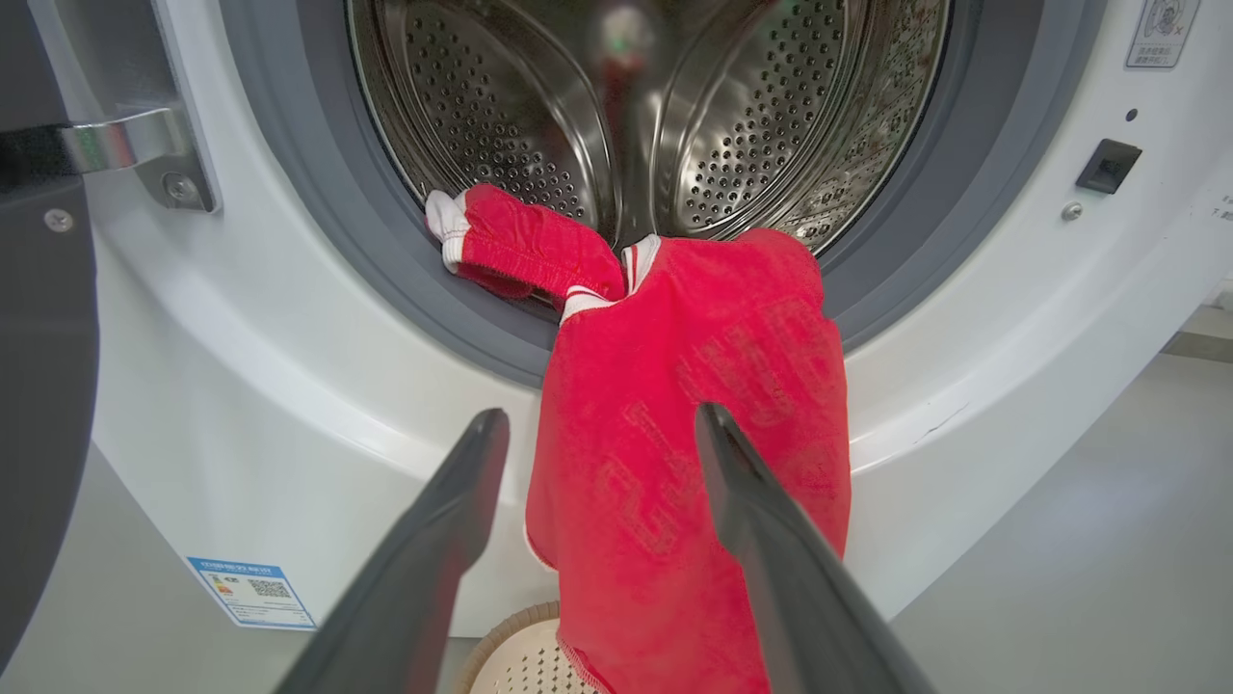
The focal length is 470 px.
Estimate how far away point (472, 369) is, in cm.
24.1
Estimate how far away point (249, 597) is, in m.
0.339
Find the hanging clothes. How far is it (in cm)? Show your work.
Location: (674, 453)
Edge pixels: (534, 467), (844, 369)
Span in pixels = √((844 − 534)² + (467 − 369)²) = 325 px
Real span ≈ 15.3 cm
Distance = focal length × real span / span in pixels = 470 × 15.3 / 325 = 22.1 cm
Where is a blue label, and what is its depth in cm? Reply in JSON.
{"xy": [252, 590], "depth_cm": 33.3}
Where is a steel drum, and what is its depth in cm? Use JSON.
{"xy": [751, 106], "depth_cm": 46.0}
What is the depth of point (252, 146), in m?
0.171
